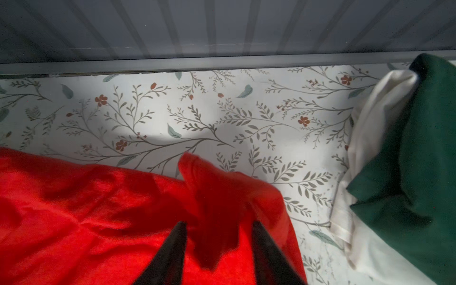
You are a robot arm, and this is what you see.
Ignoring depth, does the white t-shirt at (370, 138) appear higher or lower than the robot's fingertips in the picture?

Higher

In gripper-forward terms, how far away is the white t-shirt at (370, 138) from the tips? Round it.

Approximately 10 cm

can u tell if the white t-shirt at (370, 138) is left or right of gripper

Right

